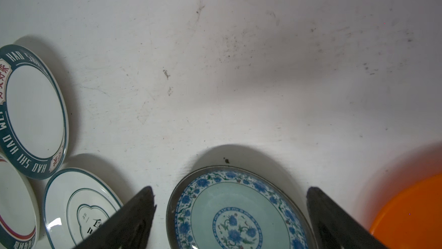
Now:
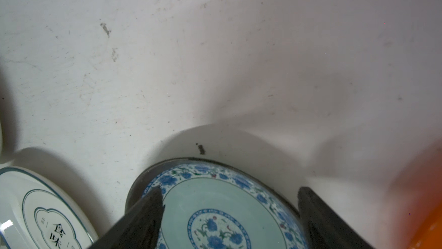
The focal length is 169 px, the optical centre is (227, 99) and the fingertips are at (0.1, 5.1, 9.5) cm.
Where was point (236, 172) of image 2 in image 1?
[257, 178]
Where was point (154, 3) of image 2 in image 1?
[204, 62]
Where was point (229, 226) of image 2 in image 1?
[247, 221]
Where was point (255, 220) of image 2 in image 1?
[267, 217]
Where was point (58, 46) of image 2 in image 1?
[127, 81]
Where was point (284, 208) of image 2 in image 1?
[290, 207]
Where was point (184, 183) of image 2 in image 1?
[214, 186]
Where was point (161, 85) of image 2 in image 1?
[202, 114]
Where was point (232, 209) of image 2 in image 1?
[250, 208]
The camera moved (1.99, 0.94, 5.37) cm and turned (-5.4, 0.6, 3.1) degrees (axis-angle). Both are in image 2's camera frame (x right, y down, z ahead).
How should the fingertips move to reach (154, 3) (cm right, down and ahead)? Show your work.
In image 1: (204, 62)
Lens distortion: small
Corrected for the turn = (204, 62) rotated by (5.4, -0.6, -3.1) degrees = (199, 46)
Disparity in x = 199 - 154 = 45 px
Pixels from centre = 199 - 227 = -28 px
Depth = (focal length * move right - pixels from centre * move ahead) / disparity = (169 * 1.99 - (-28) * 5.37) / 45 = (336.31 - (-150.36)) / 45 = 486.67 / 45 = 10.8 cm
Right of the camera ~ -4.7 cm
Down from the camera ~ -5.7 cm
Offset = (right, down, depth) - fingertips = (-4.7, -5.7, 10.8) - (0.1, 5.1, 9.5) = (-4.8, -10.8, 1.3) cm
Between the fingers? no
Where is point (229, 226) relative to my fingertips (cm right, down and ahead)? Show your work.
In image 1: (247, 221)
Lens distortion: small
Corrected for the turn = (247, 221) rotated by (5.4, -0.6, -3.1) degrees = (250, 197)
Disparity in y = 197 - 226 = -29 px
Pixels from centre = 197 - 99 = 98 px
Depth = (focal length * move down - pixels from centre * move ahead) / disparity = (169 * 0.94 - 98 * 5.37) / (-29) = (158.86 - 526.26) / (-29) = -367.4 / (-29) = 12.7 cm
Right of the camera ~ 0.2 cm
Down from the camera ~ 8.9 cm
Offset = (right, down, depth) - fingertips = (0.2, 8.9, 12.7) - (0.1, 5.1, 9.5) = (0.1, 3.8, 3.2) cm
Between the fingers? no
